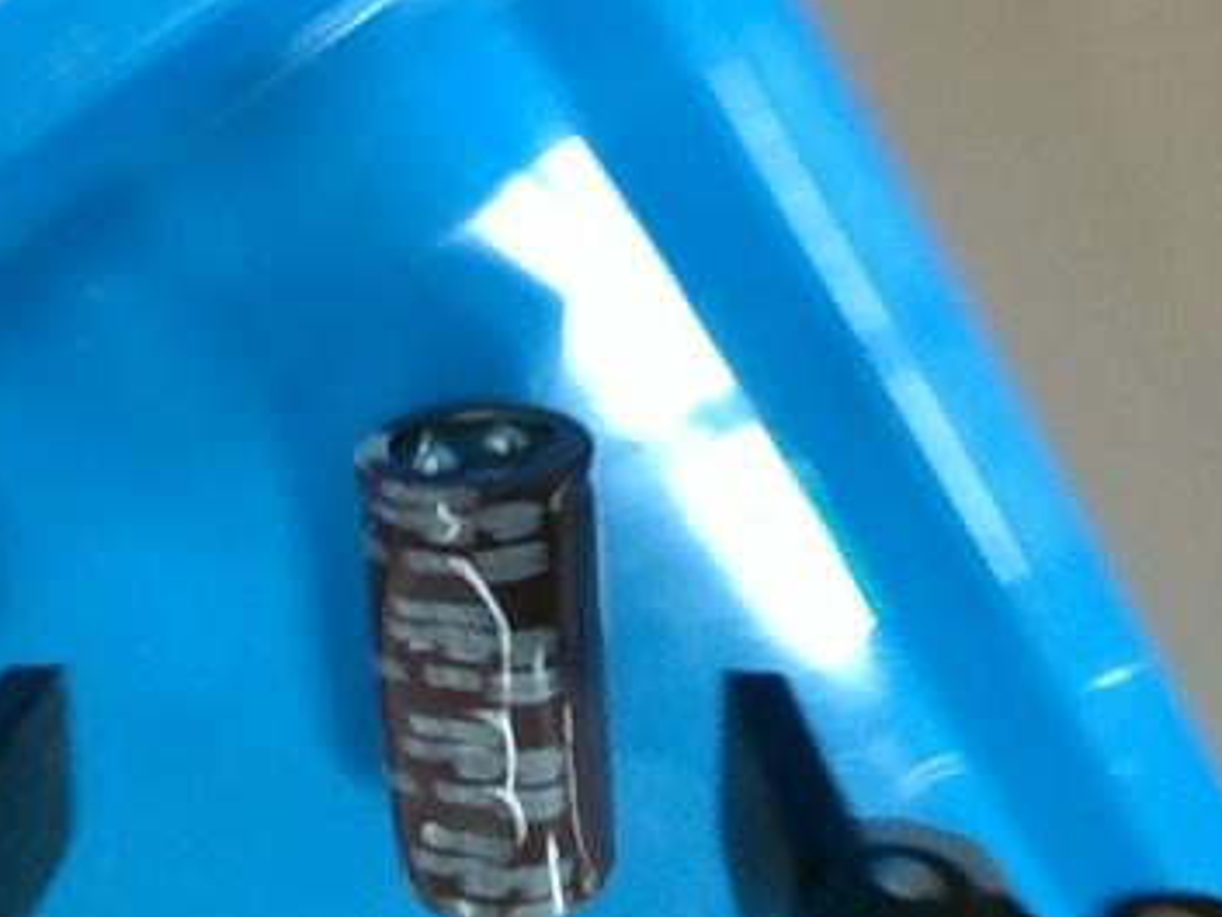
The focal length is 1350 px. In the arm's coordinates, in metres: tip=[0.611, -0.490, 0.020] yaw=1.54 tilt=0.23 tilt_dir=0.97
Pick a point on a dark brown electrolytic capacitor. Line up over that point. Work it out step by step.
Dark brown electrolytic capacitor: pixel (484, 665)
Spot straight below the gripper: (391, 770)
Offset right in the image ≈ 0.010 m
Offset up in the image ≈ 0.018 m
Image right, in the arm's axes = (cos(yaw), sin(yaw)) = (cos(1.54), sin(1.54)) = (0.031, 1.000)
Image up, in the arm's axes = (-sin(yaw), cos(yaw)) = (-1.000, 0.031)
Move = offset right × image right + offset up × image up = 0.010 × (0.031, 1.000) + 0.018 × (-1.000, 0.031) = (-0.018, 0.011) m
Goal = tip + move = (0.611, -0.490) + (-0.018, 0.011) = (0.593, -0.479) m
Distance to move = √((-0.018)² + 0.011²) = 0.021 m
Already lined up (within 0.02 m)? 0.021 ≥ 0.02, so no
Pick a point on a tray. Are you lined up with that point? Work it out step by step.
Tray: pixel (50, 286)
Spot straight below the gripper: (391, 770)
Offset right in the image ≈ -0.037 m
Offset up in the image ≈ 0.059 m
Image right, in the arm's axes = (cos(yaw), sin(yaw)) = (cos(1.54), sin(1.54)) = (0.031, 1.000)
Image up, in the arm's axes = (-sin(yaw), cos(yaw)) = (-1.000, 0.031)
Move = offset right × image right + offset up × image up = -0.037 × (0.031, 1.000) + 0.059 × (-1.000, 0.031) = (-0.060, -0.035) m
Goal = tip + move = (0.611, -0.490) + (-0.060, -0.035) = (0.551, -0.525) m
Distance to move = √((-0.060)² + (-0.035)²) = 0.069 m
Lined up (within 0.02 m)? 0.069 ≥ 0.02, so no
